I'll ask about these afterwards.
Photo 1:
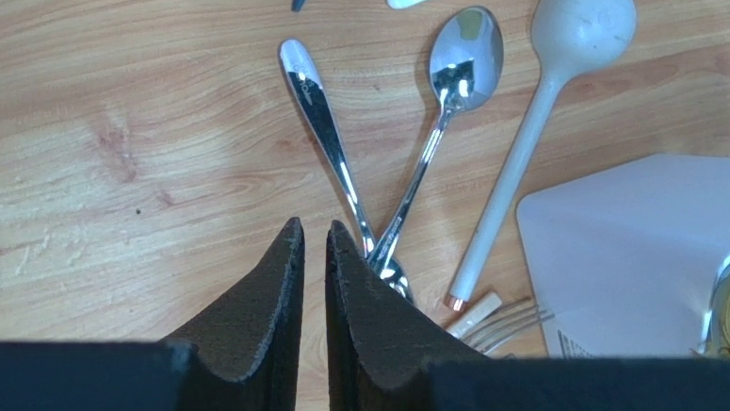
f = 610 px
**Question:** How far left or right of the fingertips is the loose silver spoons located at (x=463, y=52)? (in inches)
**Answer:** Something like 2.7 inches right.

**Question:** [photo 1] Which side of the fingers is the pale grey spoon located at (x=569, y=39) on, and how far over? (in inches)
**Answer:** It comes to 4.5 inches right.

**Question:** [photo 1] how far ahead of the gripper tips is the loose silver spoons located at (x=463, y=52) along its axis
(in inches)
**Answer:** 5.7 inches from the fingertips.

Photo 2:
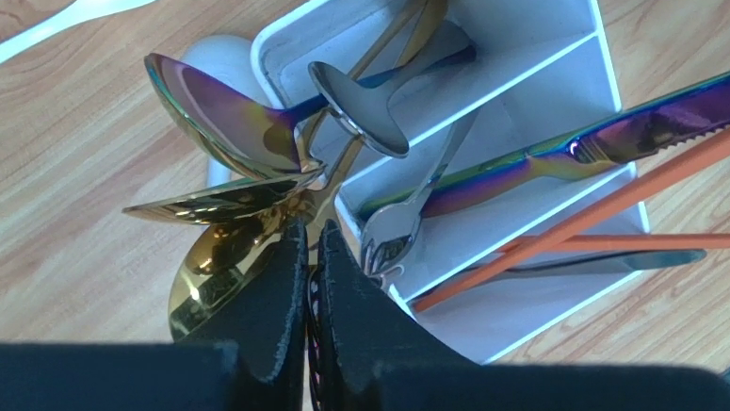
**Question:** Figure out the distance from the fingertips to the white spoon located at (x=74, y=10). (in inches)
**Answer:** It measures 7.4 inches.

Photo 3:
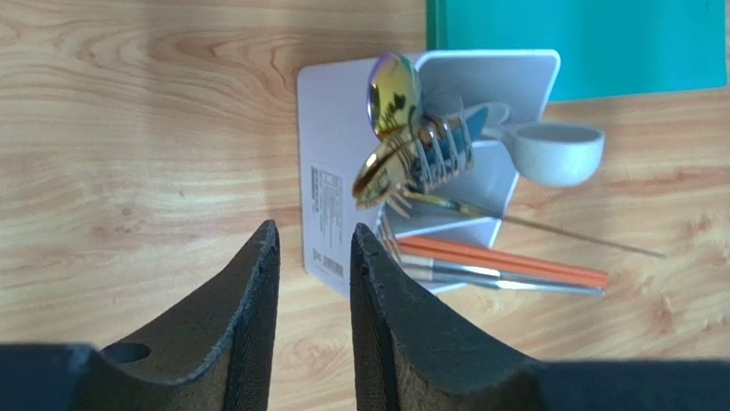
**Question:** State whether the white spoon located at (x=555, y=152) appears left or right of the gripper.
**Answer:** Right, as far as I can tell.

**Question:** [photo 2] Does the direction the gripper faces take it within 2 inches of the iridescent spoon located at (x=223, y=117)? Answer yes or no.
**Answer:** yes

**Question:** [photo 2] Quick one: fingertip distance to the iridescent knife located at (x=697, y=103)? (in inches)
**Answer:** The fingertips are 5.0 inches from the iridescent knife located at (x=697, y=103).

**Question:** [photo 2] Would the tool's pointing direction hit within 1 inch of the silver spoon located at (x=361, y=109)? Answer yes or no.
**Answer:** yes

